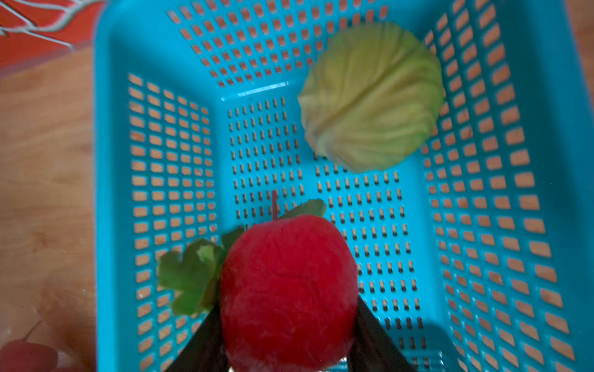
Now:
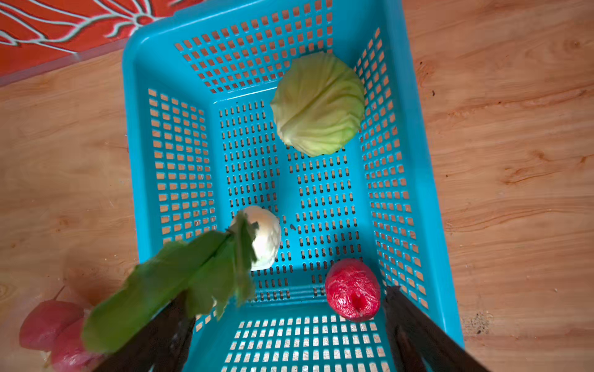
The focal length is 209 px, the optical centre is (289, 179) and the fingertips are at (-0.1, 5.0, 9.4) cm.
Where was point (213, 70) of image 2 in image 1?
[221, 53]
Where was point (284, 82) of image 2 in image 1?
[321, 64]
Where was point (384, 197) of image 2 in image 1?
[472, 240]
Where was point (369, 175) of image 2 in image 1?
[439, 203]
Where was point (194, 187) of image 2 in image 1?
[190, 209]
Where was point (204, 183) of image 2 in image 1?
[204, 203]
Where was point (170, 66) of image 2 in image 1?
[163, 46]
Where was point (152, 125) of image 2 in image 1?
[131, 123]
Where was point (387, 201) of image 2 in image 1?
[478, 247]
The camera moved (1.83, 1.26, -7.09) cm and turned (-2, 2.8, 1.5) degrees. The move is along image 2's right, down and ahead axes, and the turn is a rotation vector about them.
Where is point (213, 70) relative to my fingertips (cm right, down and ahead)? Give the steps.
Match in image 1: (221, 53)
Lens distortion: small
With the camera's turn undone = (221, 53) rotated by (2, -2.8, -1.5) degrees = (204, 42)
Parallax in y = 42 - 70 = -28 px
Pixels from centre = 42 - 179 = -137 px
Depth = (focal length * move down - pixels from centre * move ahead) / parallax = (209 * 1.26 - (-137) * (-7.09)) / (-28) = (263.34 - 971.33) / (-28) = -707.99 / (-28) = 25.3 cm
Right of the camera ≈ -9.2 cm
Down from the camera ≈ -12.4 cm
Offset = (right, down, depth) - fingertips = (-9.2, -12.4, 25.3) - (-0.1, 5.0, 9.4) = (-9.1, -17.4, 15.9) cm
Between the fingers? no
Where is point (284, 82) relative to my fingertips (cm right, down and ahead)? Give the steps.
Match in image 1: (321, 64)
Lens distortion: small
With the camera's turn undone = (321, 64) rotated by (2, -2.8, -1.5) degrees = (308, 54)
Parallax in y = 54 - 82 = -28 px
Pixels from centre = 54 - 179 = -125 px
Depth = (focal length * move down - pixels from centre * move ahead) / parallax = (209 * 1.26 - (-125) * (-7.09)) / (-28) = (263.34 - 886.25) / (-28) = -622.91 / (-28) = 22.2 cm
Right of the camera ≈ -0.5 cm
Down from the camera ≈ -9.6 cm
Offset = (right, down, depth) - fingertips = (-0.5, -9.6, 22.2) - (-0.1, 5.0, 9.4) = (-0.4, -14.6, 12.8) cm
Between the fingers? no
